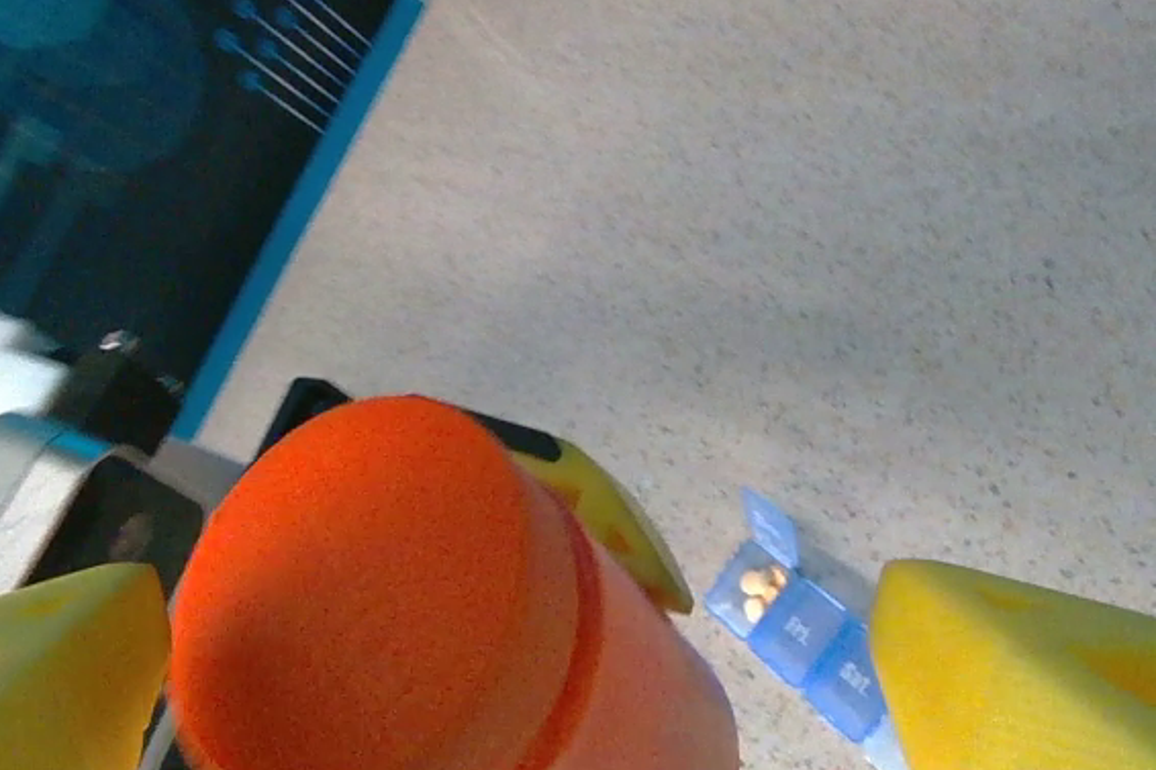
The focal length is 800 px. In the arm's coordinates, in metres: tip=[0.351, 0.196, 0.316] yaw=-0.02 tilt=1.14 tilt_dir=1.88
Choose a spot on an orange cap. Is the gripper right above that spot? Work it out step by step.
Orange cap: pixel (376, 615)
Where the gripper would land: (517, 603)
Error right in the image: about -0.006 m
Error up in the image: about -0.004 m
Image right, in the arm's axes = (cos(yaw), sin(yaw)) = (cos(-0.02), sin(-0.02)) = (1.000, -0.020)
Image up, in the arm's axes = (-sin(yaw), cos(yaw)) = (0.020, 1.000)
Move = error right * image right + error up * image up = -0.006 * (1.000, -0.020) + (-0.004) * (0.020, 1.000) = (-0.006, -0.004) m
Goal = tip + move = (0.351, 0.196) + (-0.006, -0.004) = (0.345, 0.192) m
Distance to move = sqrt((-0.006)^2 + (-0.004)^2) = 0.007 m
Lined up (within 0.02 m)? 0.007 < 0.02, so yes
